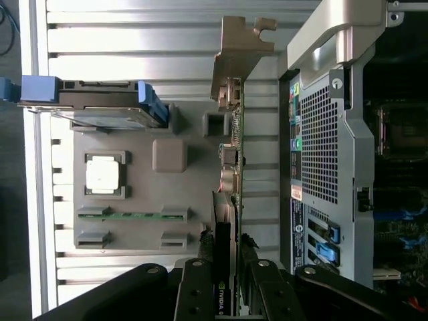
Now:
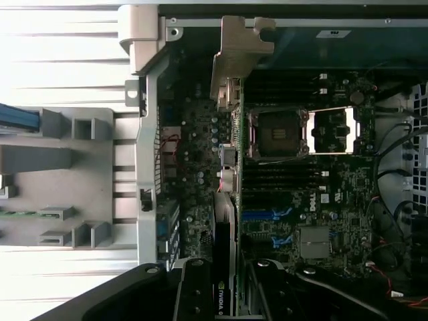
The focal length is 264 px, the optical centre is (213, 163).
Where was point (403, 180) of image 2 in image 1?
out of view
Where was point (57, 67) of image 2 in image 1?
[173, 59]
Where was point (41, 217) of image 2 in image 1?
[161, 218]
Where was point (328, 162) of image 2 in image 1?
out of view
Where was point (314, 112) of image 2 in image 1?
out of view
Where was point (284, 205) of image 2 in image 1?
[413, 205]
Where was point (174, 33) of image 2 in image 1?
[394, 18]
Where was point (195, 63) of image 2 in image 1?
hidden
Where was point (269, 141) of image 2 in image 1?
[399, 138]
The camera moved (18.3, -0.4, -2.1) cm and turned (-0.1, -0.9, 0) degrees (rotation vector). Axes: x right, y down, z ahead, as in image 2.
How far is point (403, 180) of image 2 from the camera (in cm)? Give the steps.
Same point in image 1: out of view, so can't triangulate
Estimated depth ≈ 39.6 cm
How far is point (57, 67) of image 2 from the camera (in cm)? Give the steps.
Same point in image 1: (173, 59)
Lens distortion: small
With the camera's turn undone = (173, 59) rotated by (0.1, 0.9, 0) degrees = (177, 59)
Shift in x = 177 - 57 = 120 px
Pixels from centre = 177 - 213 = -36 px
Depth = (focal length × move right - pixels from centre × move ahead) / shift = (264 × 18.3 - (-36) × (-2.1)) / 120 = (4831.2 - 75.6) / 120 = 4755.6 / 120 = 39.6 cm
